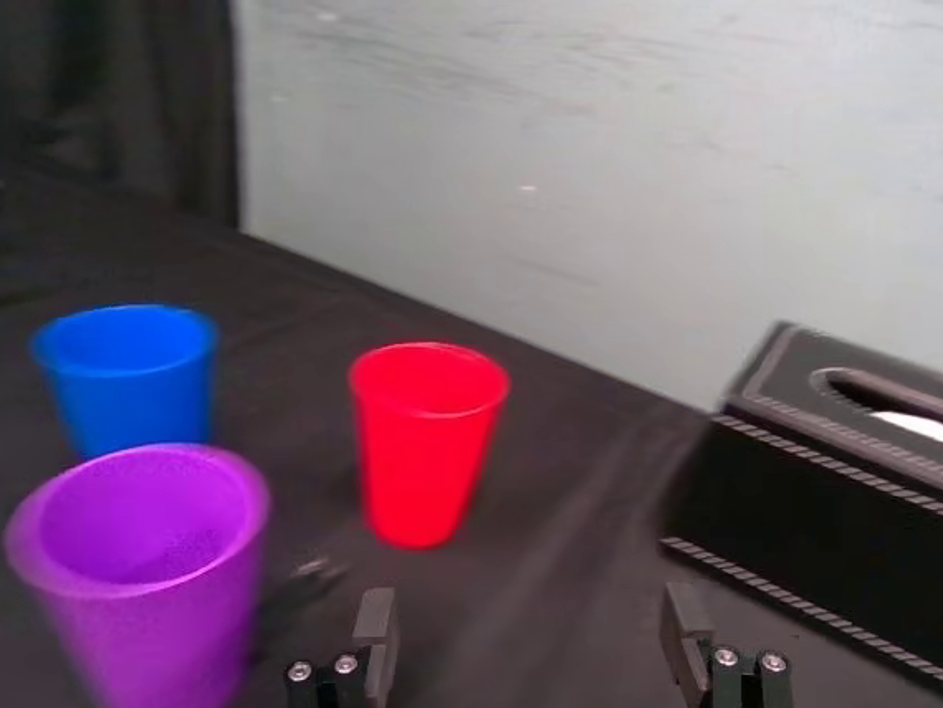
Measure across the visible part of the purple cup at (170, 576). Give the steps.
True span: about 9.2 cm
Endpoints: (97, 458), (239, 686)
Span in pixels = sqrt((239 - 97)^2 + (686 - 458)^2) = 269 px
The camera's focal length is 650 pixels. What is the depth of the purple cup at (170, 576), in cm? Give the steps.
Depth = focal length * true span / span in pixels = 650 * 9.2 / 269 = 22.2 cm
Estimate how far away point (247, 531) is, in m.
0.190
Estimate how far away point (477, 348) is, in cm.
49.6
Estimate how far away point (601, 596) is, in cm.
30.2
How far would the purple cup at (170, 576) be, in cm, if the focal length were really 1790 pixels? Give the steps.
Depth = focal length * true span / span in pixels = 1790 * 9.2 / 269 = 61.2 cm
